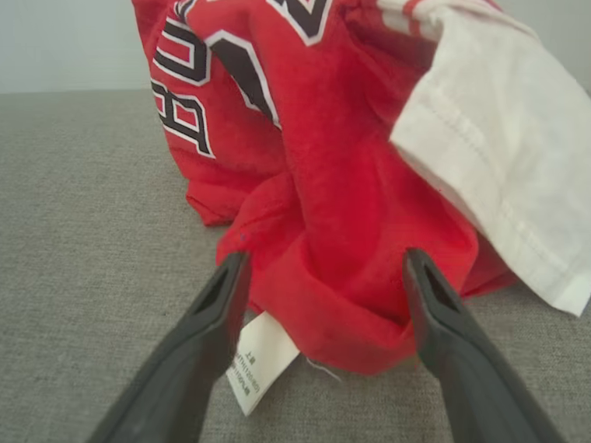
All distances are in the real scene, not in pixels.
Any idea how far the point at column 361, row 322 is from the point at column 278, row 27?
I'd say 4.0 inches.

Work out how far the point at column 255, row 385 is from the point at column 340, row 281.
Approximately 1.9 inches.

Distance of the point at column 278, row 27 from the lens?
Approximately 5.2 inches.

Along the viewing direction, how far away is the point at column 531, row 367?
5.5 inches, roughly.

